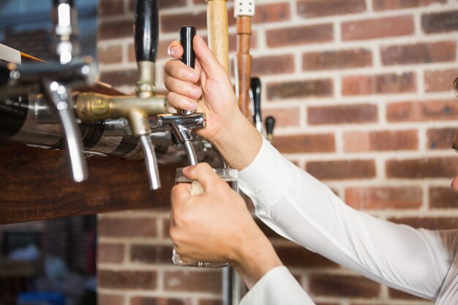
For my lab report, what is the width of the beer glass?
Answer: 0.082 m
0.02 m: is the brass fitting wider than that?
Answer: Yes
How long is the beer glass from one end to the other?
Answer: 0.131 m
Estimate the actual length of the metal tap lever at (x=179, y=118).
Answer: 0.172 m
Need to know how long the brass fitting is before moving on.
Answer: 0.100 m
